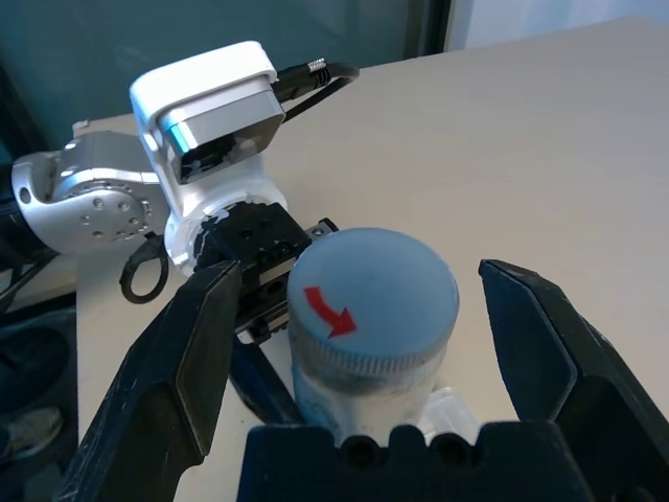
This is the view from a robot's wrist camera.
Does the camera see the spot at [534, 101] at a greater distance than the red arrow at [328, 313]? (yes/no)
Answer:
yes
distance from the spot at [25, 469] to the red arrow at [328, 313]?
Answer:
138.4 centimetres
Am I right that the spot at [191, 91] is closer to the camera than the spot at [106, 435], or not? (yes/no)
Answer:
no
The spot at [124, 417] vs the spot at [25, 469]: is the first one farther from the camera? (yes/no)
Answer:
no
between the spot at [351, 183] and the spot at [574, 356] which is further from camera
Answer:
the spot at [351, 183]
